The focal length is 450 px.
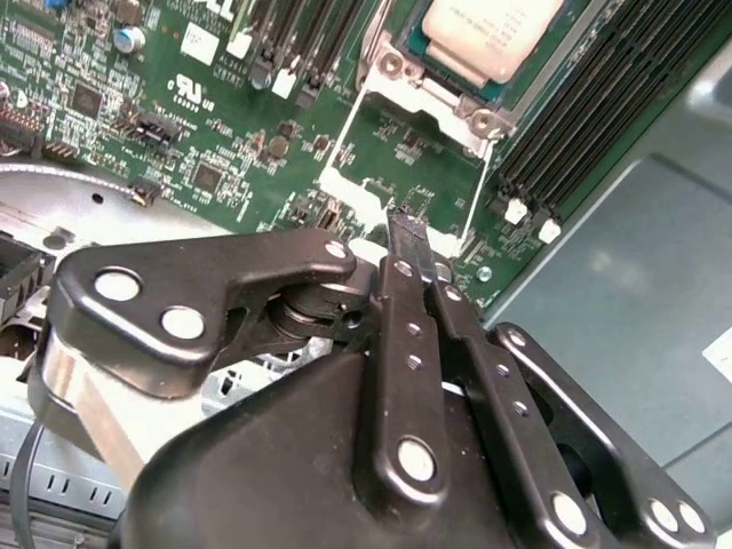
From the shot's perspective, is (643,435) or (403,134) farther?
(403,134)

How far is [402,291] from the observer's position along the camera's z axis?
0.362 ft

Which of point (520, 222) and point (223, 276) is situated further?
point (520, 222)

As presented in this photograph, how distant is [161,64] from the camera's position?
0.614 ft

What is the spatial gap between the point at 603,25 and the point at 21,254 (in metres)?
0.25

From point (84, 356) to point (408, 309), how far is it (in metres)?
0.06

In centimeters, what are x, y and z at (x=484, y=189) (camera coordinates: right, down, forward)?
(5.7, -4.0, 21.7)

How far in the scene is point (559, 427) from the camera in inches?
4.17

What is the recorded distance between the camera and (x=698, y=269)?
15.3 cm

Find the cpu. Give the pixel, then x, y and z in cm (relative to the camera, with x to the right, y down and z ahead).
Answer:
(492, 30), at (4.9, -9.3, 17.3)

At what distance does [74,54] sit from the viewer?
185 mm

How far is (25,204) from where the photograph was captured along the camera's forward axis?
0.24 metres

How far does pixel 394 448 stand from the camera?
0.06 metres

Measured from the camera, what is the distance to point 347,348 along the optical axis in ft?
0.37

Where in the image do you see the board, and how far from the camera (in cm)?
(230, 137), 20.4 cm

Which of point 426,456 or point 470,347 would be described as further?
point 470,347

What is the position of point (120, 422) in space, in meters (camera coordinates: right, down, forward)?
(-0.034, 0.021, 0.063)

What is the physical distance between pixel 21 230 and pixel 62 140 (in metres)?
0.07

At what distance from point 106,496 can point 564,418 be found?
0.21 m
